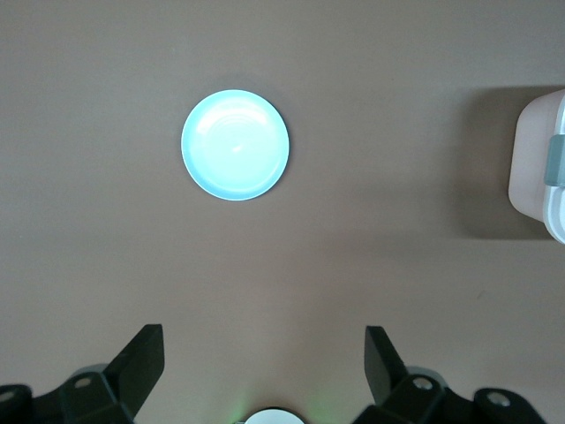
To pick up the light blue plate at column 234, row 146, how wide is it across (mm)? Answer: approx. 186mm
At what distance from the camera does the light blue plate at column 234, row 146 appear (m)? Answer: approx. 0.595m
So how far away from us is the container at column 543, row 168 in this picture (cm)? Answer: approx. 47.5cm
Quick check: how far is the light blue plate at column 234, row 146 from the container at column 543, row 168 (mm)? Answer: approx. 469mm
